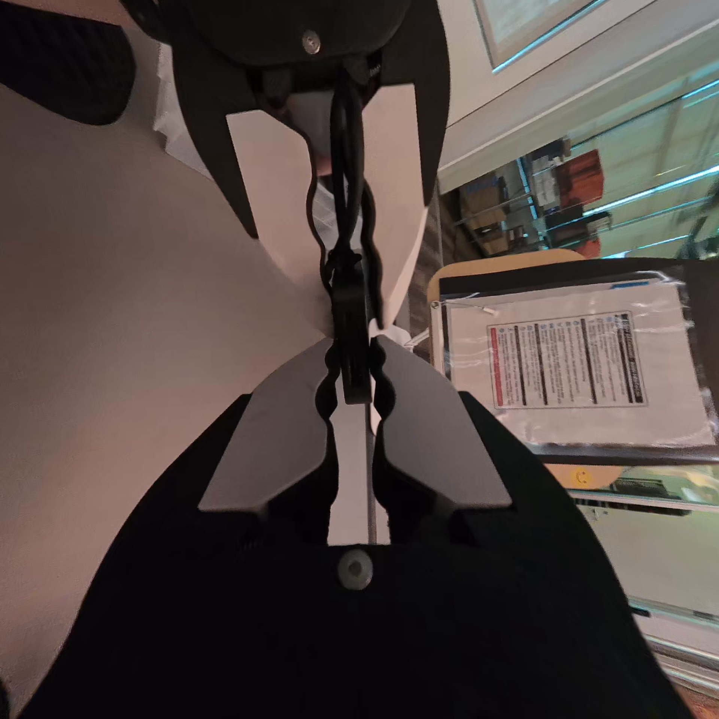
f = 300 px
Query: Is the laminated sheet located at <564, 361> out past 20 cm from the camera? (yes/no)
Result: Yes
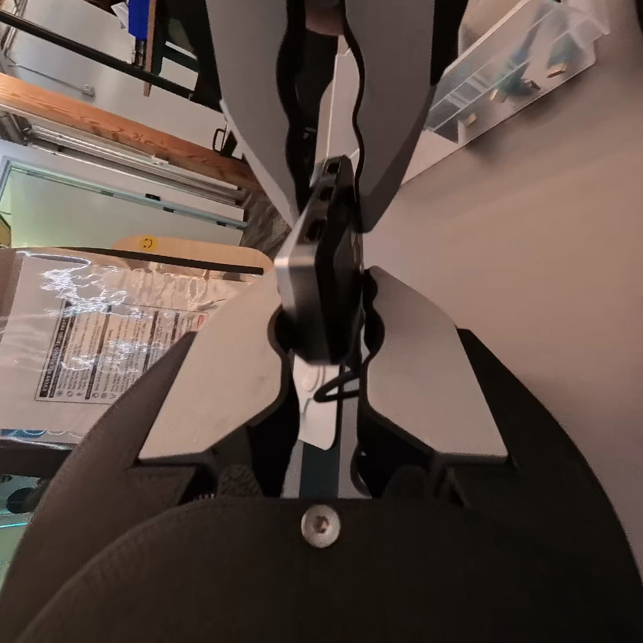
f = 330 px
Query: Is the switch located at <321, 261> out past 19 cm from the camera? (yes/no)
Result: No
